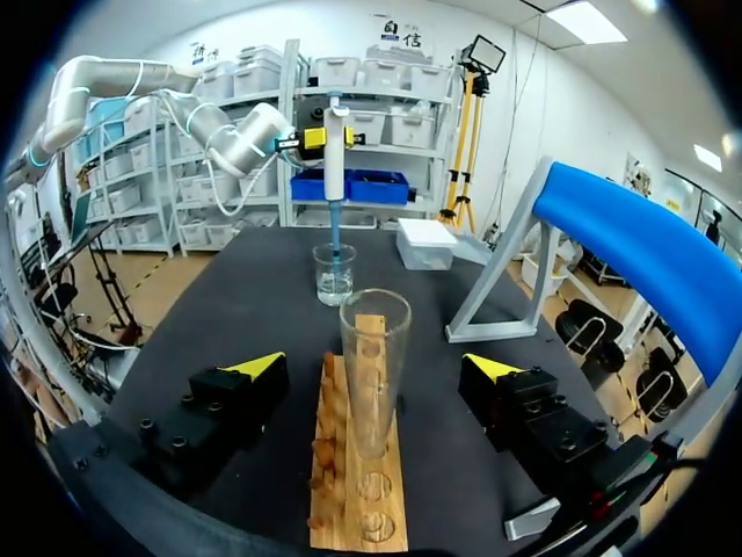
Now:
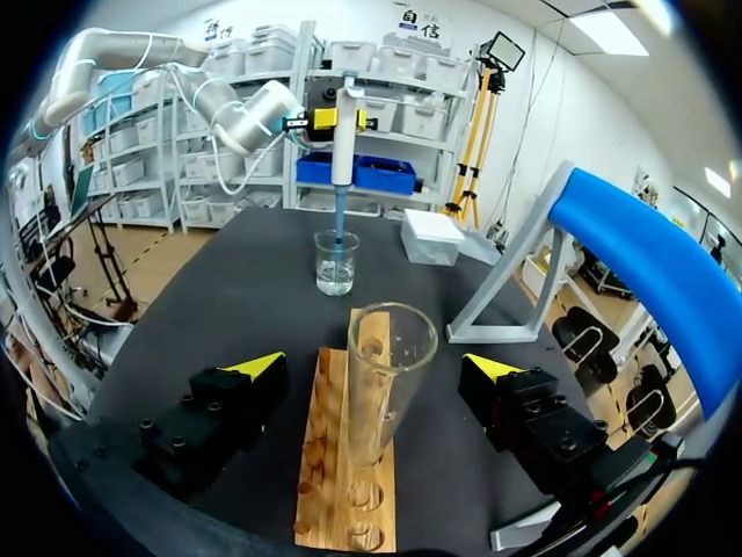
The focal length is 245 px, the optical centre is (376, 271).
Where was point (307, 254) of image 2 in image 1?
[307, 269]
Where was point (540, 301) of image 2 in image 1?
[535, 294]
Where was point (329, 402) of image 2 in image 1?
[336, 405]
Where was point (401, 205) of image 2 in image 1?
[396, 216]
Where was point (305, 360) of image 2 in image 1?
[311, 368]
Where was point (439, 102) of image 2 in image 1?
[426, 111]
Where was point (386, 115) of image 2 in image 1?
[375, 128]
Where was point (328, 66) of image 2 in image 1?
[315, 83]
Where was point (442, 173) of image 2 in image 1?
[434, 181]
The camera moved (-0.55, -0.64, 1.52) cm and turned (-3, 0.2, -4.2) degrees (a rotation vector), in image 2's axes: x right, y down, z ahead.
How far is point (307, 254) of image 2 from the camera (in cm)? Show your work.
Same point in image 1: (307, 269)
Lens distortion: small
With the camera's turn undone = (307, 269) rotated by (3, -0.2, 4.2) degrees = (307, 251)
Parallax in y = 251 - 254 = -3 px, too small to triangulate
Depth ~ 45.8 cm
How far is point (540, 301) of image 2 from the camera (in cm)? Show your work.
Same point in image 1: (535, 294)
Lens distortion: too large to triangulate
Depth ~ 30.0 cm
